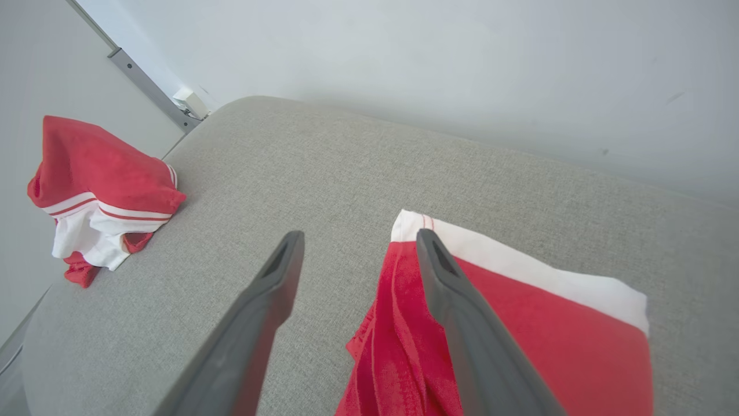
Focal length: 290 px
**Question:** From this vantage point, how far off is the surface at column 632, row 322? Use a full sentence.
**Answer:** The distance from the camera to the surface at column 632, row 322 is 12.5 centimetres.

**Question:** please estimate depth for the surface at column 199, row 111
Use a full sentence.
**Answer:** Relative to the camera, the surface at column 199, row 111 sits at a depth of 99.0 centimetres.

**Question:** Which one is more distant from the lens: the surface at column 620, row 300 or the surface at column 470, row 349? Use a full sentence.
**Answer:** Of the pair the surface at column 620, row 300 and the surface at column 470, row 349, the one farther out is the surface at column 620, row 300.

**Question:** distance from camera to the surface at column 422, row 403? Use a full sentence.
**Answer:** From where the picture was taken, the surface at column 422, row 403 is about 12.0 centimetres away.

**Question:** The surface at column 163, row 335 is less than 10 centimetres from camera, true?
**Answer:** No

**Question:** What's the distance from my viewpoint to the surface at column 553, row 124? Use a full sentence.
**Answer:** The estimated depth of the surface at column 553, row 124 from the camera is 36.2 centimetres.

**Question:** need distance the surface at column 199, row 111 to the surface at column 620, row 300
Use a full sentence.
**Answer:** The Euclidean distance from the surface at column 199, row 111 to the surface at column 620, row 300 measures 117.5 centimetres.

